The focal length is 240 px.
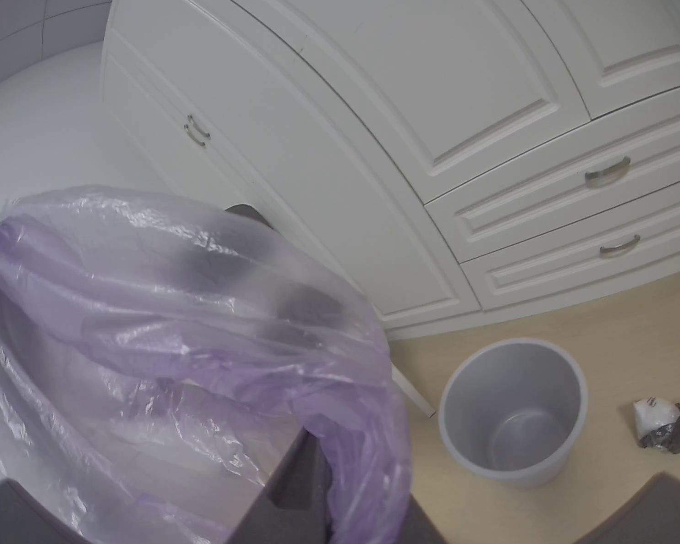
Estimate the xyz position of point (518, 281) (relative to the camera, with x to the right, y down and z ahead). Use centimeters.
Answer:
(46.7, 1.5, 54.1)

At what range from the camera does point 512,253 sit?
505 mm

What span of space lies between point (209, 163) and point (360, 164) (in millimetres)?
536

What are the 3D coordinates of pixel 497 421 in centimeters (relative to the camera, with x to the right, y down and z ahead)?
(36.1, 32.5, 41.3)

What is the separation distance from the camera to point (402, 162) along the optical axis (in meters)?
0.50

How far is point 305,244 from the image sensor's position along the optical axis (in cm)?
78.4

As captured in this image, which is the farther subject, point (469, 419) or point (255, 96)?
point (255, 96)

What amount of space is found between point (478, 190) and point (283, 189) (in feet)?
1.68

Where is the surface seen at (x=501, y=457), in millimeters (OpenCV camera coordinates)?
(356, 387, 361)

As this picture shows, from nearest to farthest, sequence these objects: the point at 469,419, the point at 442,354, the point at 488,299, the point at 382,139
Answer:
the point at 469,419 → the point at 382,139 → the point at 488,299 → the point at 442,354

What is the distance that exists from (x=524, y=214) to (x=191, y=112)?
96.1 centimetres

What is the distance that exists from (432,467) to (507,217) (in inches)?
23.92

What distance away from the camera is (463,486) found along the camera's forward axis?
359mm

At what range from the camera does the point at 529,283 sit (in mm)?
526

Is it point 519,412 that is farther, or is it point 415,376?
point 415,376

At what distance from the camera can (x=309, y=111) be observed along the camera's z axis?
1.630 feet

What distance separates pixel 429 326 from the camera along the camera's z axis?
792mm

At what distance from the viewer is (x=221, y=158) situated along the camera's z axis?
68.3 cm

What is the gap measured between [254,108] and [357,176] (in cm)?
32.8

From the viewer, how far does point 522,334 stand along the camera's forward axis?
1.850 feet

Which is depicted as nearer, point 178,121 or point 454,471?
point 454,471

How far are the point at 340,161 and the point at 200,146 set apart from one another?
1.673 ft

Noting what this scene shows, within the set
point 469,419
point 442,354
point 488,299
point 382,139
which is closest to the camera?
point 469,419
